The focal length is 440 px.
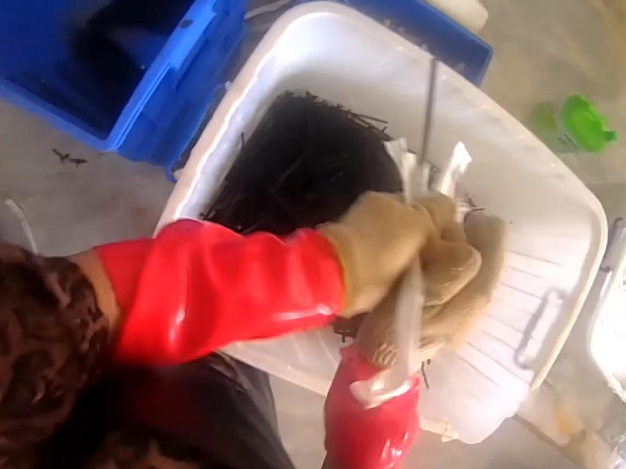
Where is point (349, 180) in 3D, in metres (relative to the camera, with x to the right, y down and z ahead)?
(0.078, -0.116, 0.936)

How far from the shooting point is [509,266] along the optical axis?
89.7 centimetres

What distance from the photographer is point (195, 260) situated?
285 mm

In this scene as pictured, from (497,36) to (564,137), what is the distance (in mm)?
420

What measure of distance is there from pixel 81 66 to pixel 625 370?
1617 mm

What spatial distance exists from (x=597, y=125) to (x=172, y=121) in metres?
1.184

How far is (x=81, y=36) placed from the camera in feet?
2.288

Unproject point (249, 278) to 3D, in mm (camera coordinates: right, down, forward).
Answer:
(-42, 30, 292)

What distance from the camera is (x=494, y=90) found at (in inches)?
53.74

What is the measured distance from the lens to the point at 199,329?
28.1 cm

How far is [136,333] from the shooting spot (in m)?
0.268

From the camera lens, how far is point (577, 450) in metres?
1.470

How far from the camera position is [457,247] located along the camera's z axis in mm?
338

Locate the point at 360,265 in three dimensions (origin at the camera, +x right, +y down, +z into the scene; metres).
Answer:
(0.035, 0.022, 0.315)

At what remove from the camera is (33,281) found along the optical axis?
235 mm

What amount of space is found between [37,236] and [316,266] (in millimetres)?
1120

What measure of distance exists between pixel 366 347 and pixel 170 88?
1.837ft
